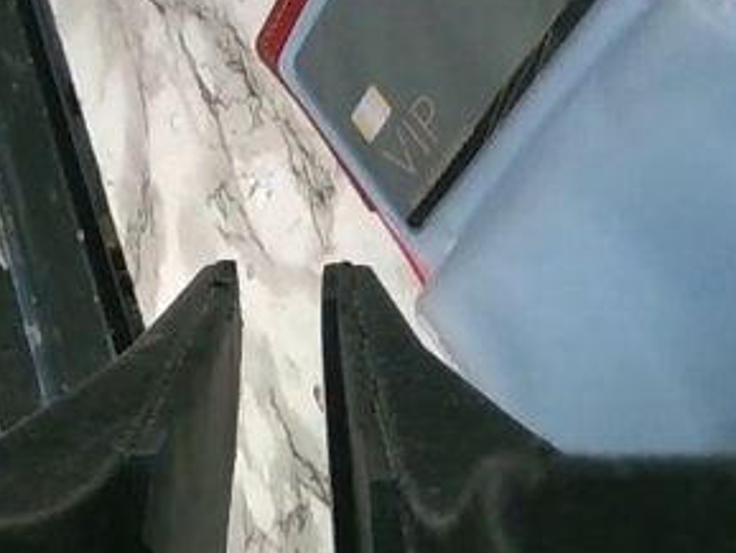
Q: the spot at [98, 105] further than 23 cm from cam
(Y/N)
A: Y.
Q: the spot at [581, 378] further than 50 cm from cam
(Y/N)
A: N.
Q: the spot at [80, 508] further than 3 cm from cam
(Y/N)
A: Y.
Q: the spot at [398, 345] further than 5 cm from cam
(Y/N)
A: Y.
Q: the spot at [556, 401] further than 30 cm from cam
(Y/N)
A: N.
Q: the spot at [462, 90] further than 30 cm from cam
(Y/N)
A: N.
